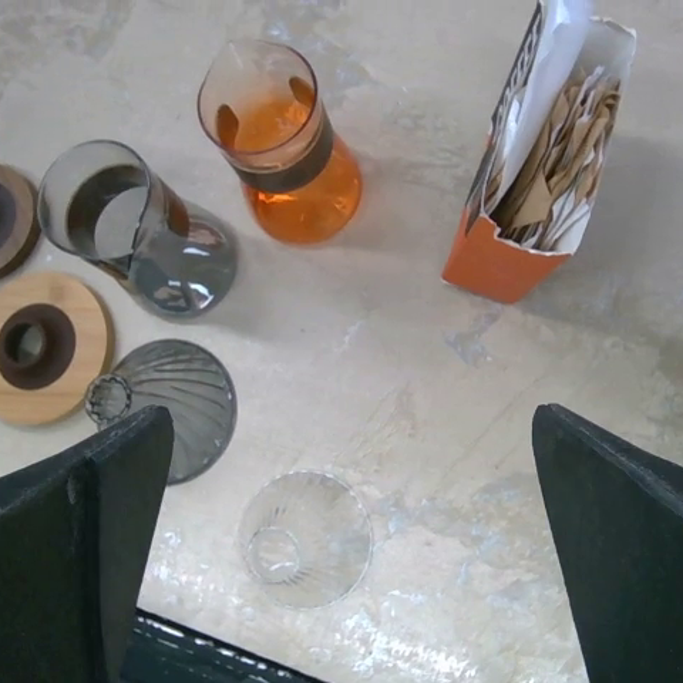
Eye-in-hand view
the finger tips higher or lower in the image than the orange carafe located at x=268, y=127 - lower
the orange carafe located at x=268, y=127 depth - 399 millimetres
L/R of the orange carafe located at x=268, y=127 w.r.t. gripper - left
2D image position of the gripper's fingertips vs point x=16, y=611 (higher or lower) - higher
